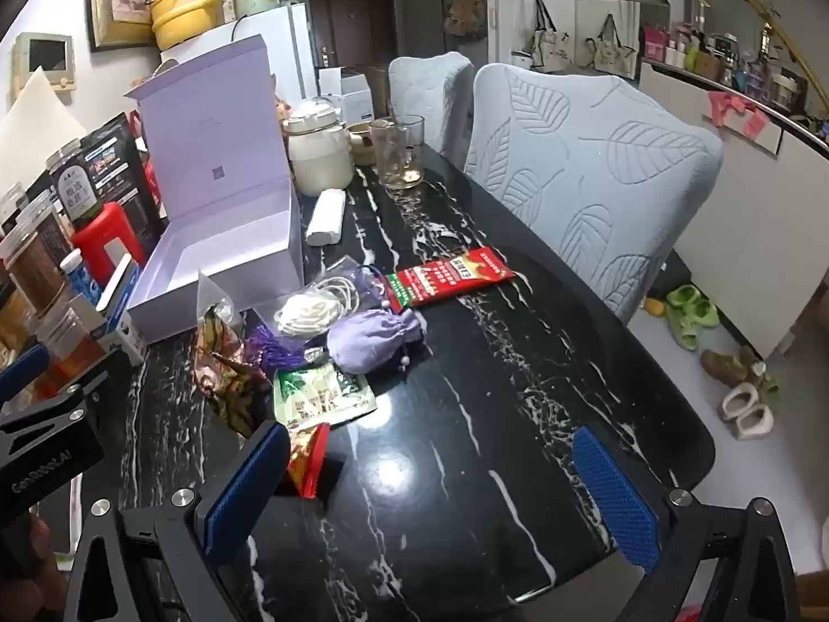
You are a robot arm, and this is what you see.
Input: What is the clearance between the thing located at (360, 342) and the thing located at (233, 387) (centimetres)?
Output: 6.1 cm.
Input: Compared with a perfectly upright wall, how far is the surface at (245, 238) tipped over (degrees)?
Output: 88°.
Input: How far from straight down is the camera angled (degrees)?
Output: 45°.
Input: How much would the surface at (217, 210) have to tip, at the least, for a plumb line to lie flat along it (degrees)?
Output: 6°.
